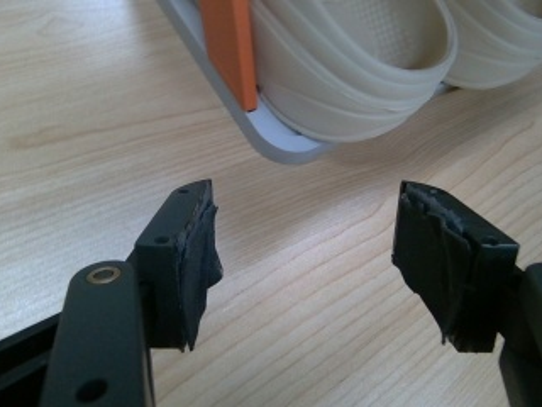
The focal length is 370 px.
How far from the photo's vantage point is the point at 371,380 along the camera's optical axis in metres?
0.158

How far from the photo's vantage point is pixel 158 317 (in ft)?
0.246

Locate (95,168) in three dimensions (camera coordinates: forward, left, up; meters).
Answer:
(0.159, 0.076, 0.015)

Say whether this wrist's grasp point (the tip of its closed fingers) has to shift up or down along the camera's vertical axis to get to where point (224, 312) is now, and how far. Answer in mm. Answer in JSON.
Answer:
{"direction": "down", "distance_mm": 43}

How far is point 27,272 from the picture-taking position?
0.447ft

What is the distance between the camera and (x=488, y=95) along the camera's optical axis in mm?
262

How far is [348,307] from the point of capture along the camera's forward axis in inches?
6.60

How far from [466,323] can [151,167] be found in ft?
0.451

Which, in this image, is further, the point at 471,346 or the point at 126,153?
the point at 126,153

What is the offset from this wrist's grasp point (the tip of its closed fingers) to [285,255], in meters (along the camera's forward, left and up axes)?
(0.057, 0.003, -0.022)

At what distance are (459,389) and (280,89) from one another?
16.1 cm

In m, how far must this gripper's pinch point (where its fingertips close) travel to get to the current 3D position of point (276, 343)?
0.070

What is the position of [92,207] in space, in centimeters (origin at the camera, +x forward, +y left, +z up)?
(15.2, 7.4, -0.2)

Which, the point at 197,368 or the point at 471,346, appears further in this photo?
the point at 197,368

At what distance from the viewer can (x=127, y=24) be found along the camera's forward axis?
0.194 metres

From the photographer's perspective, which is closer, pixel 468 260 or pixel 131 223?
pixel 468 260

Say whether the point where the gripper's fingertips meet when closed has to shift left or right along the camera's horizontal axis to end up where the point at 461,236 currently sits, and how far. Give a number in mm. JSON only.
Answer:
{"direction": "right", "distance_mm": 30}

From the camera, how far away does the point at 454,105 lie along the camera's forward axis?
246mm

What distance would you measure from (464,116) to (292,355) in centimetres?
19.5

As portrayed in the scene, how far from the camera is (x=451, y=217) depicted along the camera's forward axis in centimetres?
8.1

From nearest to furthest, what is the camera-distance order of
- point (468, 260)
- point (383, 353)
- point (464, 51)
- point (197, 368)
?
point (468, 260) → point (197, 368) → point (383, 353) → point (464, 51)

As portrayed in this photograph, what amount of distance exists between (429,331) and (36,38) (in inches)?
9.26

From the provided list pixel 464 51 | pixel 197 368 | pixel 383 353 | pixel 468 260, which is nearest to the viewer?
pixel 468 260

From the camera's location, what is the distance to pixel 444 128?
0.234 m

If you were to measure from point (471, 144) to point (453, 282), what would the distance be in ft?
0.624

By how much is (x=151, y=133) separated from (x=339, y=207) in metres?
0.099

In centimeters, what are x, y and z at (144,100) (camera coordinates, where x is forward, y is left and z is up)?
(17.9, 6.2, 5.0)
